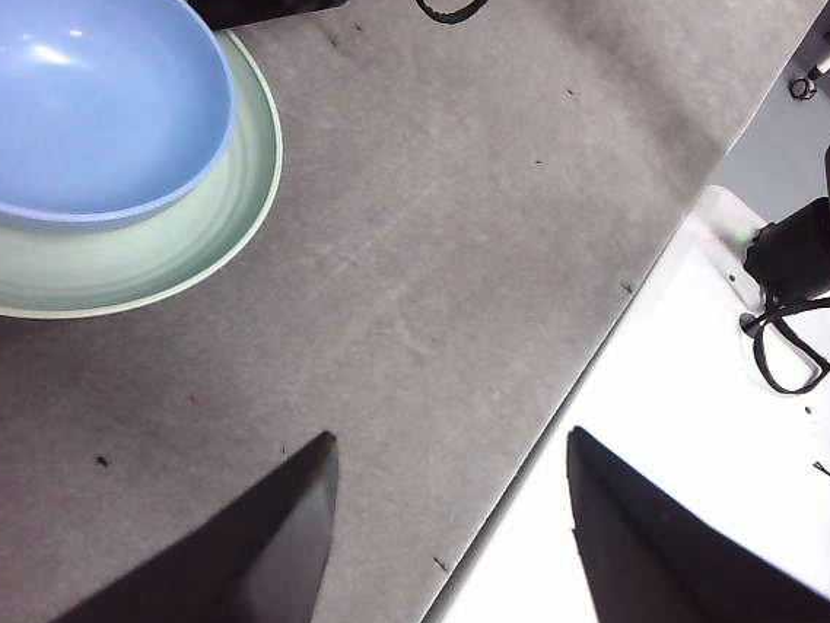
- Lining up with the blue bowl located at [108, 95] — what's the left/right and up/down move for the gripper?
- Left by 16.8cm / up by 4.6cm.
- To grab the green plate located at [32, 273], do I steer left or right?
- Left.
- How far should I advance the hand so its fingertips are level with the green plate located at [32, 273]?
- 15.7cm.
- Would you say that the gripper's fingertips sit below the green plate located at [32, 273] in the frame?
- Yes.
